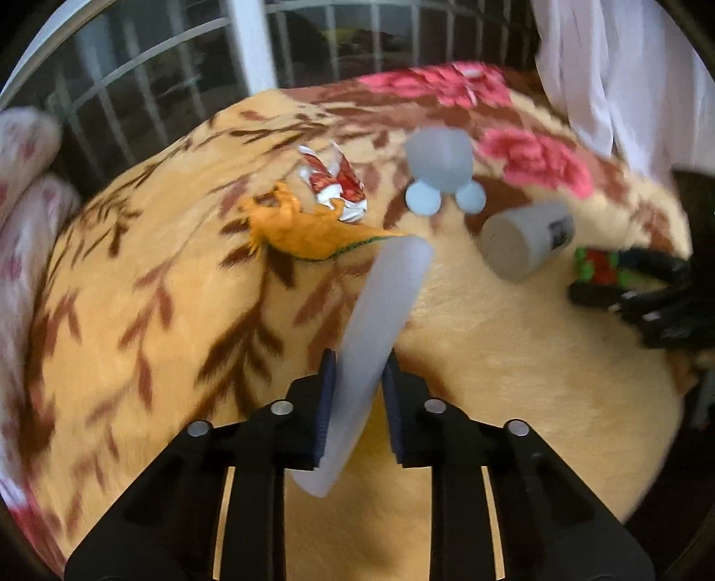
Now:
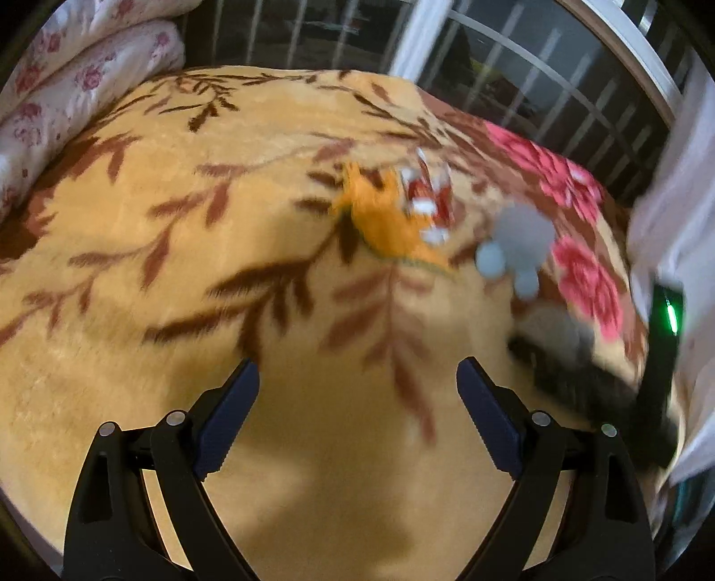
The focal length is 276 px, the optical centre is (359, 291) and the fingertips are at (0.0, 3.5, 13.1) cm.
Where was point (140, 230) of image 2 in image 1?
[121, 366]
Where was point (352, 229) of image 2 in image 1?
[280, 254]
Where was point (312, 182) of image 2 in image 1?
[226, 237]
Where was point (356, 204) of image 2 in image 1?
[267, 232]
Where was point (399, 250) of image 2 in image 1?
[327, 246]
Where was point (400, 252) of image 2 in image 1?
[330, 247]
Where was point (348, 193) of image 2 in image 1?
[256, 227]
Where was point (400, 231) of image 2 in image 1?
[316, 230]
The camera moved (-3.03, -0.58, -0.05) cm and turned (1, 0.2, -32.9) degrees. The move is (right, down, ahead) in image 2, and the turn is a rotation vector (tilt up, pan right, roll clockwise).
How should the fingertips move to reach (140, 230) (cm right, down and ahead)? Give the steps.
Same point in image 1: (121, 366)
Lens distortion: too large to triangulate
Estimated depth ≈ 14.6 cm
Right of the camera ≈ -15.5 cm
Down from the camera ≈ -4.3 cm
From the fingertips = (right, down, depth) - fingertips = (-15.5, -4.3, 14.6) - (0.0, 3.5, 13.1) = (-15.5, -7.8, 1.5) cm
Is that point where the fingertips would close? no
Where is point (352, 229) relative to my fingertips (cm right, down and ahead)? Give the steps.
Same point in image 1: (280, 254)
Lens distortion: small
Without the rotation = (280, 254) rotated by (-1, -0.2, 32.9) degrees = (311, 221)
Parallax in x = 311 - 352 = -41 px
Pixels from centre = 311 - 359 = -48 px
Depth = (focal length × move right - pixels from centre × move ahead) / parallax = (276 × (-3.03) - (-48) × (-0.05)) / (-41) = (-836.28 - 2.4) / (-41) = -838.68 / (-41) = 20.5 cm
Right of the camera = (x - centre x) × depth / focal length = (352 - 359) × 20.5 / 276 = -0.5 cm
Down from the camera = (y - centre y) × depth / focal length = (229 - 291) × 20.5 / 276 = -4.6 cm
From the fingertips = (right, down, depth) - fingertips = (-0.5, -4.6, 20.5) - (0.0, 3.5, 13.1) = (-0.5, -8.1, 7.4) cm
Is that point where the fingertips would close? no
